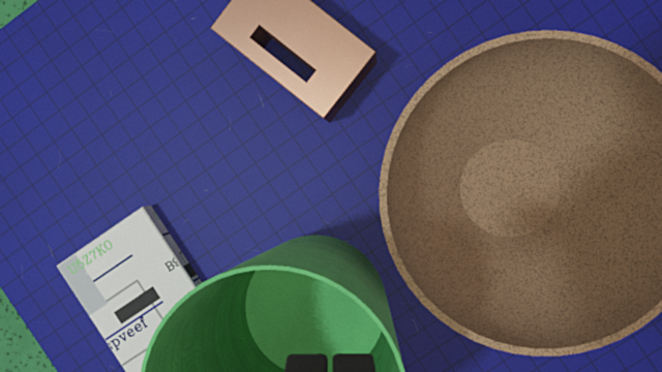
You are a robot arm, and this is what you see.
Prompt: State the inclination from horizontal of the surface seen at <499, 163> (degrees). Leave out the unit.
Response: 0

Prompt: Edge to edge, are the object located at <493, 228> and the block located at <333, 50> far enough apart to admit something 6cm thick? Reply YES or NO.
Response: NO

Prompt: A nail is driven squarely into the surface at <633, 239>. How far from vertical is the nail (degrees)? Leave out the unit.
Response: 59

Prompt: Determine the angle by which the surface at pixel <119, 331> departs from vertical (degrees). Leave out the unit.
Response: 90

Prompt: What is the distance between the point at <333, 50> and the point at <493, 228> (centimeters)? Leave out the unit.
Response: 13

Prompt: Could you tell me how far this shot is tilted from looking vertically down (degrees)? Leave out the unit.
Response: 6

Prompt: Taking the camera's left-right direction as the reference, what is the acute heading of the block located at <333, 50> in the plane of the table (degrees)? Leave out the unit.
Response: 39

